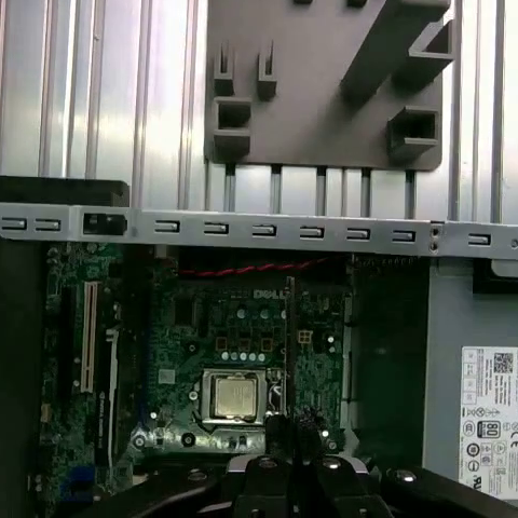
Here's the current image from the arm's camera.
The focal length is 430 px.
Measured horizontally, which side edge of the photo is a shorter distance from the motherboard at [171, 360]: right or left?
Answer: Left.
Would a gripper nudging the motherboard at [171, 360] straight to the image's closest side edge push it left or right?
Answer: Left.
